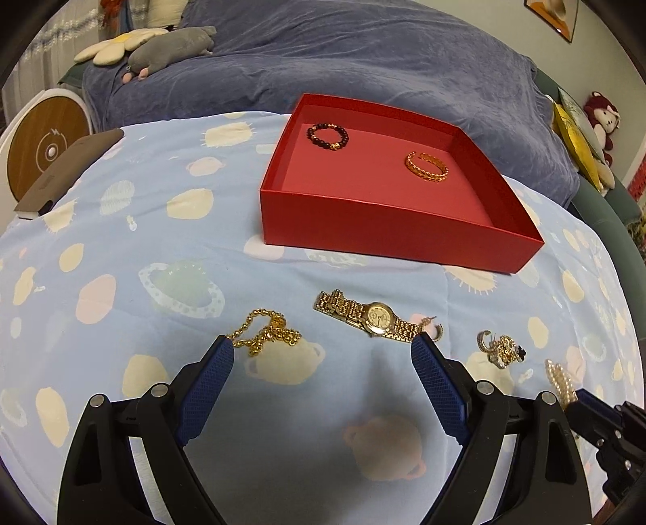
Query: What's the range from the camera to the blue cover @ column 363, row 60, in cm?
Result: The blue cover @ column 363, row 60 sits about 73.7cm away.
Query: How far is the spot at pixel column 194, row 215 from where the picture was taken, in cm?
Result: Somewhere near 18.6cm.
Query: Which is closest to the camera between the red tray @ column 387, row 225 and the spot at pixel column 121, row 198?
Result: It's the red tray @ column 387, row 225.
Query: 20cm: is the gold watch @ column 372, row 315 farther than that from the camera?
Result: nope
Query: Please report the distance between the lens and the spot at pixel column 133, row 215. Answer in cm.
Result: 17.7cm or so.
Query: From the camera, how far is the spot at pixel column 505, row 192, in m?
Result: Estimated at 0.211m.
